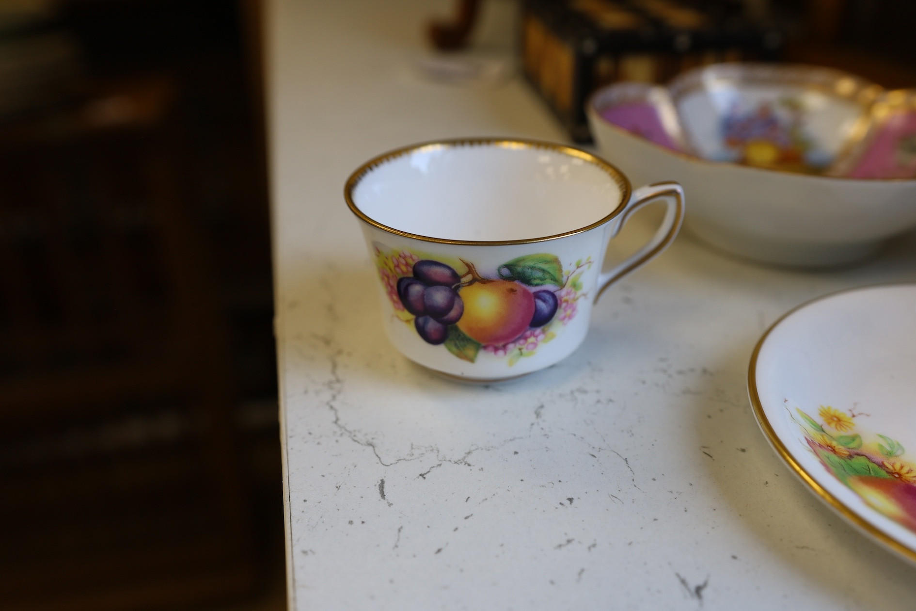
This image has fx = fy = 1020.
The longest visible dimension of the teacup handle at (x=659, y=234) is four centimetres.
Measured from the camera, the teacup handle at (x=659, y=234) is thirty-two centimetres away.
